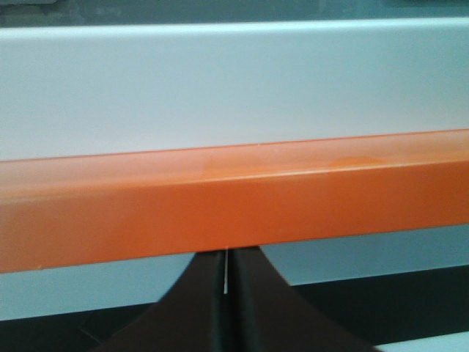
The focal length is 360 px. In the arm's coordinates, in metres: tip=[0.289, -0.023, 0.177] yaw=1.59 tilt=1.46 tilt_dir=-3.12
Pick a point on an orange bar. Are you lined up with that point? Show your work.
Orange bar: at (101, 208)
Spot straight below the gripper: (228, 252)
Offset right in the picture ≈ -0.031 m
Offset up in the picture ≈ -0.017 m (measured in the arm's xy plane; from this camera angle, the point appears above the landing spot)
Picture right, in the arm's axes = (cos(yaw), sin(yaw)) = (cos(1.59), sin(1.59)) = (-0.019, 1.000)
Picture up, in the arm's axes = (-sin(yaw), cos(yaw)) = (-1.000, -0.019)
Move = offset right × picture right + offset up × picture up = -0.031 × (-0.019, 1.000) + (-0.017) × (-1.000, -0.019) = (0.018, -0.031) m
New position = tip + move = (0.289, -0.023) + (0.018, -0.031) = (0.307, -0.054) m
Length of the move = √(0.018² + (-0.031)²) = 0.036 m
Lined up (within 0.02 m)? 0.036 ≥ 0.02, so no
